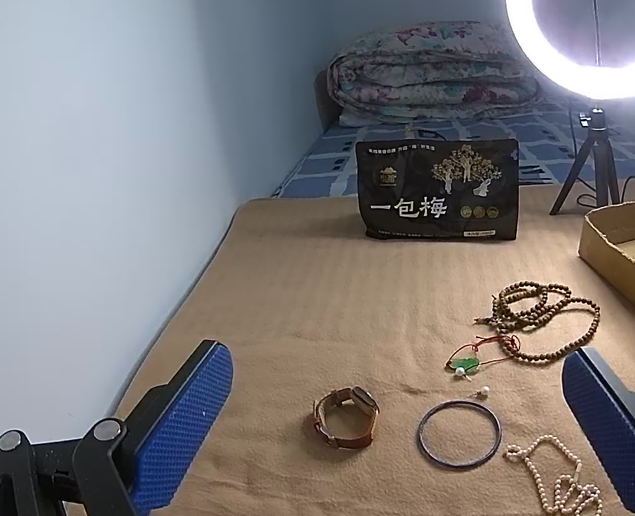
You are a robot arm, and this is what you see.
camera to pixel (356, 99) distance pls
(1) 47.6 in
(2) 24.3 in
1
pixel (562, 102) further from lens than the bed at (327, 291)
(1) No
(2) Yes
2
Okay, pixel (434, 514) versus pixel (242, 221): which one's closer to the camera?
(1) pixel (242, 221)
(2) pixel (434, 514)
2
